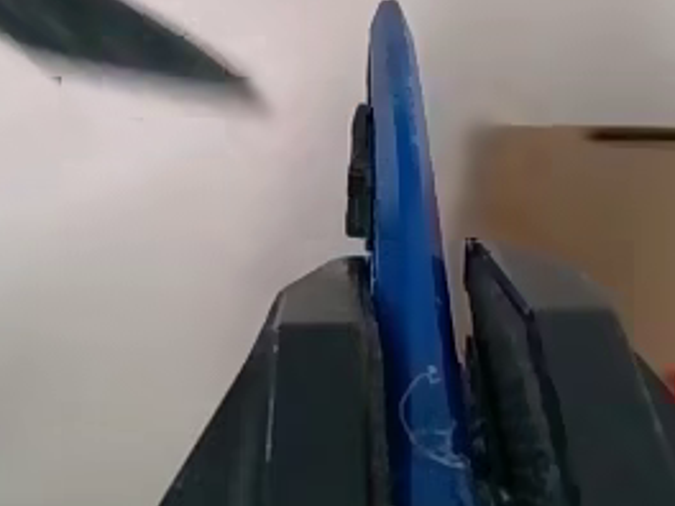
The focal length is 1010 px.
Measure how far the cutter at (x=405, y=172) and the spot at (x=415, y=402) are from each other. Roughly 1.1 inches.
How far is the spot at (x=177, y=80) from the spot at (x=292, y=348)? Roughly 5.2 inches.
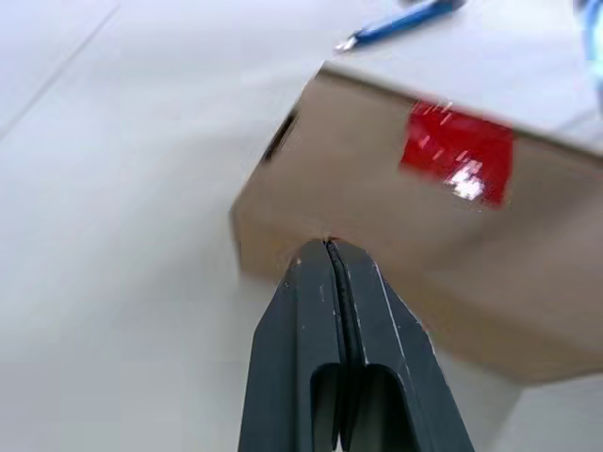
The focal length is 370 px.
Measure how far the spot at (x=372, y=278) and the spot at (x=391, y=23) are from each other. Roughly 11.4 inches.
How far is the spot at (x=413, y=247) from the spot at (x=355, y=260)? Roughly 1.8 inches.
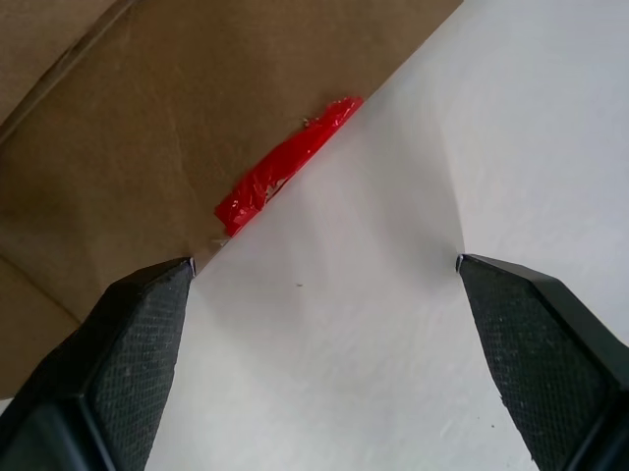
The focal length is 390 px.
Measure how far the torn strip at (x=286, y=165) and the spot at (x=431, y=383) are from each other. Roughly 2.9 inches.
How far is the spot at (x=76, y=300) from the spot at (x=422, y=209)? Roughly 3.8 inches.
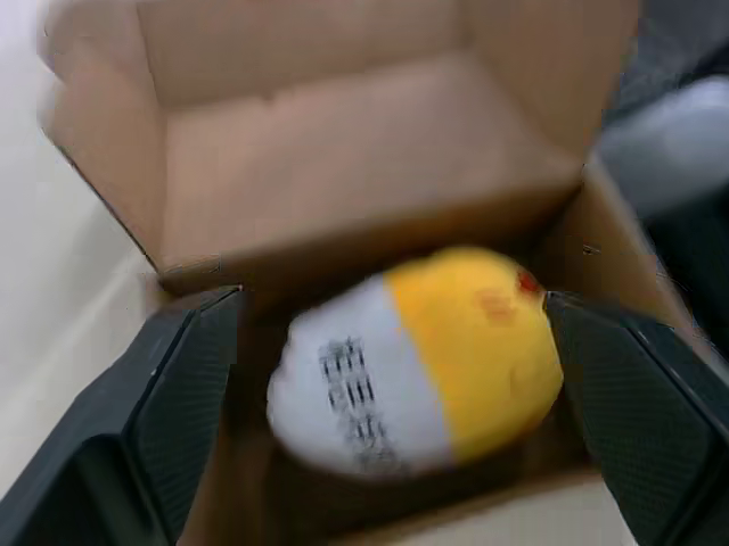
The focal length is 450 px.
Measure how far the spot at (x=594, y=345) and the toy at (x=457, y=353) are from each other. Roughly 2.2 inches.
How far is the spot at (x=129, y=382) from the spot at (x=415, y=383)? Roughly 3.5 inches.
